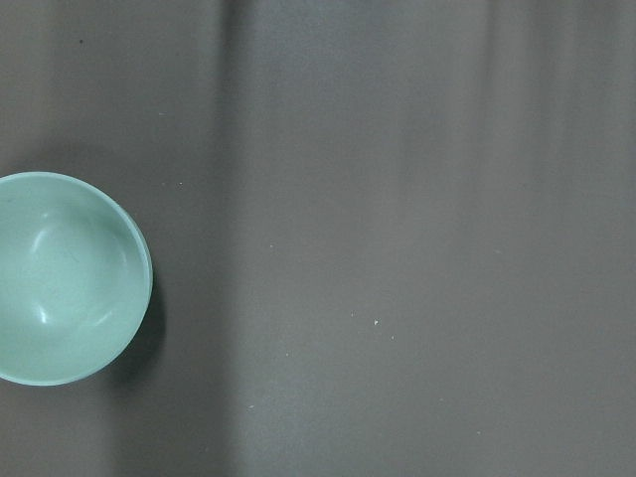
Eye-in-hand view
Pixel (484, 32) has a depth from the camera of 352 mm.
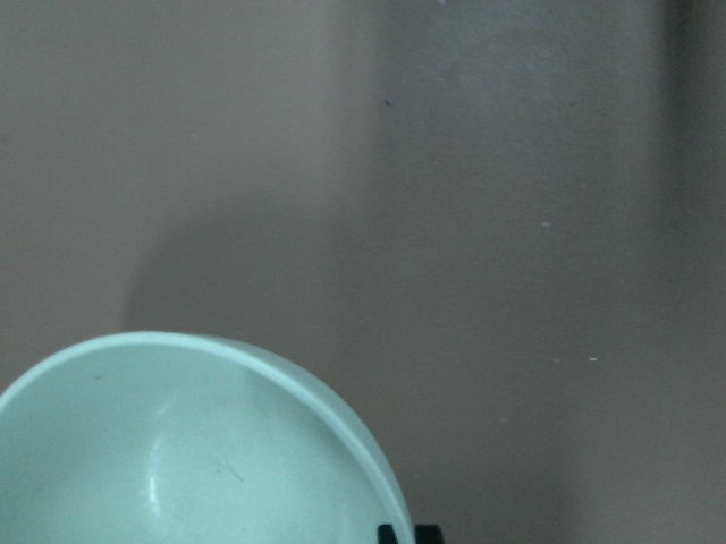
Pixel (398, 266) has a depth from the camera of 193 mm.
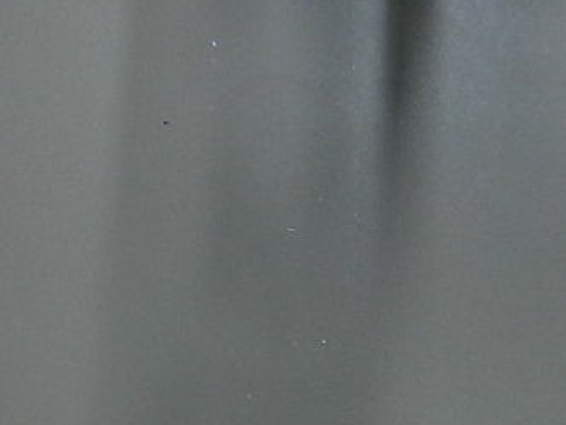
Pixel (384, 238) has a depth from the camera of 353 mm.
